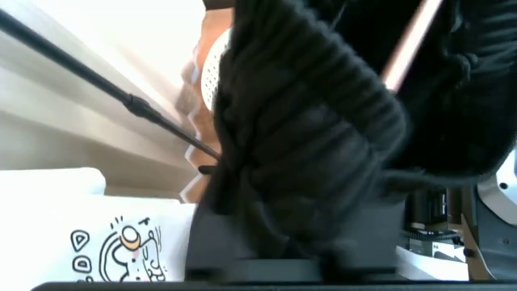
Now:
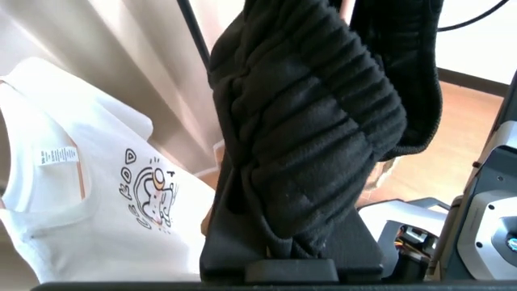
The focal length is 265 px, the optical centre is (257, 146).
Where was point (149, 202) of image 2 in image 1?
[127, 272]
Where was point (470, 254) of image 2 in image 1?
[497, 199]
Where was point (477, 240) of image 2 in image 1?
[499, 181]
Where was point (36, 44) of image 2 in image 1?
out of view
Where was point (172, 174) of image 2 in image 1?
[146, 221]
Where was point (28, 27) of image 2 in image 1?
out of view
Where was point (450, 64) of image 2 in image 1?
out of view
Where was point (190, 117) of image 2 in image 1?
[143, 141]
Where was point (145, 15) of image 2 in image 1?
[20, 59]
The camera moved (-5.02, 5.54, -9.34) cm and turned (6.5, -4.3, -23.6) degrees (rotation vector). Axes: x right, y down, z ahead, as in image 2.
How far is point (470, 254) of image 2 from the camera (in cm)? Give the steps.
Match in image 1: (497, 199)
Lens distortion: small
With the camera's turn undone = (497, 199) rotated by (-6.5, 4.3, 23.6) degrees = (495, 345)
Parallax in y = 345 - 254 = 91 px
Pixels from centre = 345 - 146 = 199 px
Depth = (focal length * move down - pixels from centre * move ahead) / parallax = (265 * 5.54 - 199 * (-9.34)) / 91 = (1468.1 - (-1858.66)) / 91 = 3326.76 / 91 = 36.6 cm
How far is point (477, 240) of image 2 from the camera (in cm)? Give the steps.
Match in image 1: (499, 181)
Lens distortion: small
With the camera's turn undone = (499, 181) rotated by (-6.5, 4.3, 23.6) degrees = (504, 326)
Parallax in y = 326 - 240 = 86 px
Pixels from centre = 326 - 146 = 180 px
Depth = (focal length * move down - pixels from centre * move ahead) / parallax = (265 * 5.54 - 180 * (-9.34)) / 86 = (1468.1 - (-1681.2)) / 86 = 3149.3 / 86 = 36.6 cm
